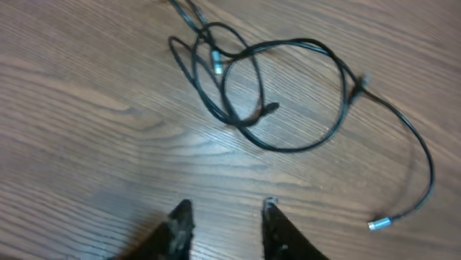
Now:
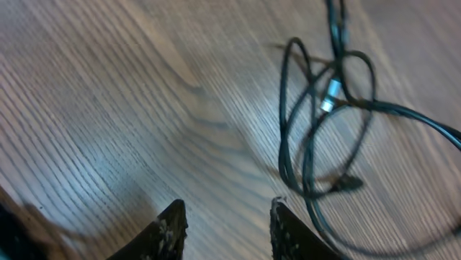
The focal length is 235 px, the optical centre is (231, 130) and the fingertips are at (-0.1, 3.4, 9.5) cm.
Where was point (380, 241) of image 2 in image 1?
[311, 136]
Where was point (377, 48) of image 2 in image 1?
[228, 16]
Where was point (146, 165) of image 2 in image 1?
[125, 181]
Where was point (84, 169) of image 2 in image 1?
[82, 210]
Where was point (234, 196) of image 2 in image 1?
[198, 165]
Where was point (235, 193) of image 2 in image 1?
[197, 163]
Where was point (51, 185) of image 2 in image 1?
[63, 236]
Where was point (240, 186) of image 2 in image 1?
[198, 155]
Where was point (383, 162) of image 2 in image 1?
[280, 85]
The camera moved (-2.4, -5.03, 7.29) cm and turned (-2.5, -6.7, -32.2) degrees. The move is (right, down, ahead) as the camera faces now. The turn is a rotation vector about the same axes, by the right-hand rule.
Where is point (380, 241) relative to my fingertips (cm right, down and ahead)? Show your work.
Same point in image 1: (311, 136)
Lens distortion: small
Corrected for the turn = (311, 136) rotated by (2.5, 6.7, 32.2) degrees = (328, 177)
Shift in y = 177 − 241 = -64 px
Pixels from centre = 177 − 130 = 47 px
Depth = (focal length × move down − pixels from centre × move ahead) ÷ shift = (235 × (-5.03) − 47 × 7.29) ÷ (-64) = (-1182.05 − 342.63) ÷ (-64) = -1524.68 ÷ (-64) = 23.8 cm
Right of the camera ≈ 15.3 cm
Down from the camera ≈ 11.4 cm
Offset = (right, down, depth) − fingertips = (15.3, 11.4, 23.8) − (-0.1, 3.4, 9.5) = (15.4, 8.0, 14.3) cm
Between the fingers? no
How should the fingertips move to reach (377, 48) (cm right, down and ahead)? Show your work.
Same point in image 1: (228, 16)
Lens distortion: small
Corrected for the turn = (228, 16) rotated by (2.5, 6.7, 32.2) degrees = (321, 25)
Shift in x = 321 − 377 = -56 px
Pixels from centre = 321 − 231 = 90 px
Depth = (focal length × move right − pixels from centre × move ahead) ÷ shift = (235 × (-2.4) − 90 × 7.29) ÷ (-56) = (-564 − 656.1) ÷ (-56) = -1220.1 ÷ (-56) = 21.8 cm
Right of the camera ≈ 13.8 cm
Down from the camera ≈ -7.7 cm
Offset = (right, down, depth) − fingertips = (13.8, -7.7, 21.8) − (-0.1, 3.4, 9.5) = (13.9, -11.1, 12.3) cm
Between the fingers? no
